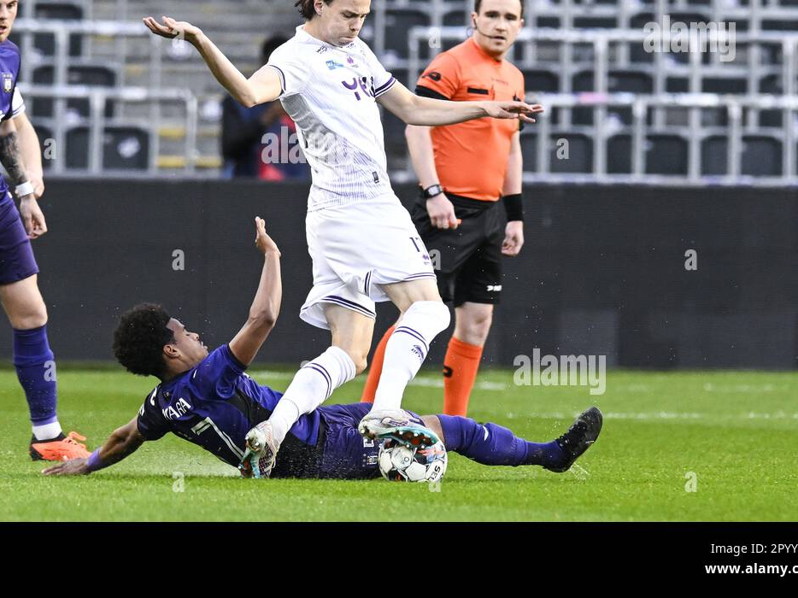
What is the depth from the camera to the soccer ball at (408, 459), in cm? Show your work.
Edges: (377, 462), (448, 460)
Actual size across the line of sight ~ 23.3 cm
Size in pixels = sqrt((448 - 377)**2 + (462 - 460)**2) = 71 px
Focal length ~ 3490 px
Depth = focal length * actual size / size in pixels = 3490 * 23.3 / 71 = 1145.3 cm
